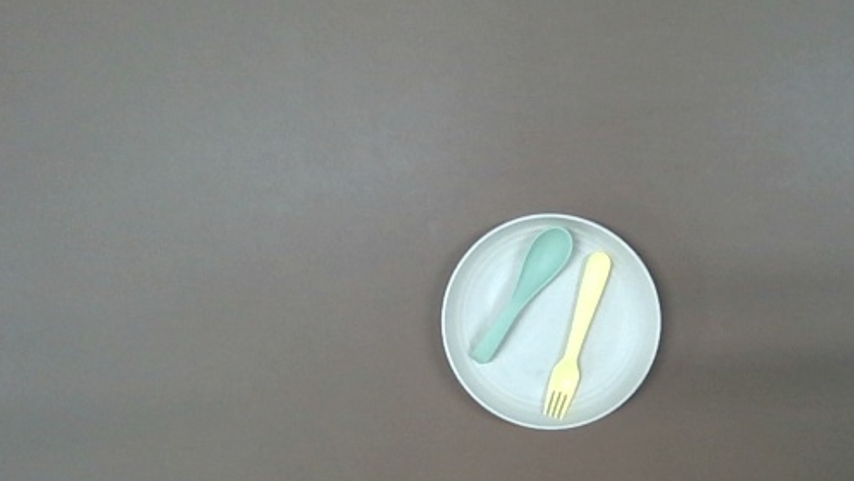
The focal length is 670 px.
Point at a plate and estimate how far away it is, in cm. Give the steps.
Pixel: (624, 335)
Endpoints: (442, 322), (660, 322)
Apparent size = 660 - 442 = 218 px
Actual size ≈ 20.0 cm
Distance from the camera = focal length · actual size / apparent size = 670 · 20.0 / 218 = 61.5 cm
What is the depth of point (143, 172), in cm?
62.3
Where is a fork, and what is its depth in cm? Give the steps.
Pixel: (598, 267)
Endpoints: (553, 416), (603, 253)
Apparent size = √((603 - 553)² + (416 - 253)²) = 170 px
Actual size ≈ 15.9 cm
Distance from the camera = focal length · actual size / apparent size = 670 · 15.9 / 170 = 62.7 cm
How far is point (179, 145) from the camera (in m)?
0.618
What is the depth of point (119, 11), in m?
0.603
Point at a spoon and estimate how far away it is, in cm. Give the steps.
Pixel: (549, 255)
Endpoints: (488, 362), (563, 228)
Apparent size = √((563 - 488)² + (362 - 228)²) = 154 px
Actual size ≈ 14.2 cm
Distance from the camera = focal length · actual size / apparent size = 670 · 14.2 / 154 = 61.8 cm
